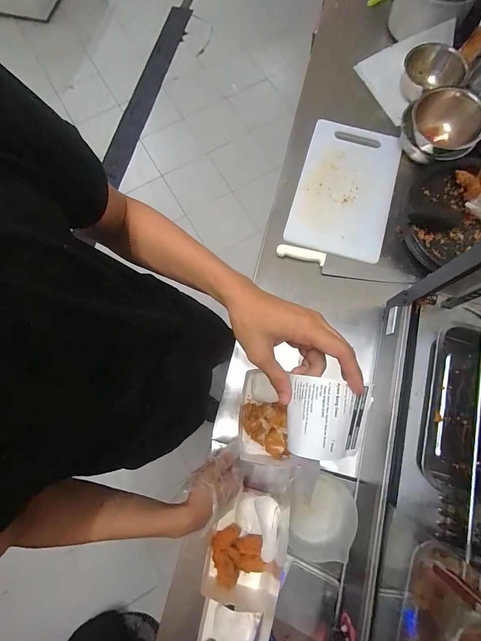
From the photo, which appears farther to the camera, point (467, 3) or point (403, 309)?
point (467, 3)

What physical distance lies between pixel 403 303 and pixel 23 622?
6.095 ft

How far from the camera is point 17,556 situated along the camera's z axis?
4.541 feet

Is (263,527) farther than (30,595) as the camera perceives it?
No

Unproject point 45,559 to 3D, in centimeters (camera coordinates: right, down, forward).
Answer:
(-89.3, 109.8, 138.5)

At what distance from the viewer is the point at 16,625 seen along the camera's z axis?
1219 millimetres

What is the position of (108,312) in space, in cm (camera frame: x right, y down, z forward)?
(-21.2, -1.2, 48.6)

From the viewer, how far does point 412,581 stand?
507 millimetres

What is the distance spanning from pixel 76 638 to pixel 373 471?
5.293ft

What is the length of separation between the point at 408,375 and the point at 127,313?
549mm

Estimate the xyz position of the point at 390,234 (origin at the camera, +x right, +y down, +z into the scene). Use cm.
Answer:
(38.6, -22.0, 77.6)

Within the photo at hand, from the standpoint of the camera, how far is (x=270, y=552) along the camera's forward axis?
558 mm

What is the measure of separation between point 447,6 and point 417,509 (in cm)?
131.9

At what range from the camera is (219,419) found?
3.465 feet

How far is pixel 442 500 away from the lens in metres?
0.523

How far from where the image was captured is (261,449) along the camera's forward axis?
2.161ft

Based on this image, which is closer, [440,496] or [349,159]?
[440,496]

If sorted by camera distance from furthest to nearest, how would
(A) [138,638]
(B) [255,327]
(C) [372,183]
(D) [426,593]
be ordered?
(A) [138,638] → (C) [372,183] → (D) [426,593] → (B) [255,327]

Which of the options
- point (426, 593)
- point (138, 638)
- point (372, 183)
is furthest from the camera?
point (138, 638)

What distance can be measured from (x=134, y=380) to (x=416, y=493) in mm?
538

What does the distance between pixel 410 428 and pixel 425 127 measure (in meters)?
0.780

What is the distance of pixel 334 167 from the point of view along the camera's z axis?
0.835 m

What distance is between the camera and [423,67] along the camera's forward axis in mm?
873
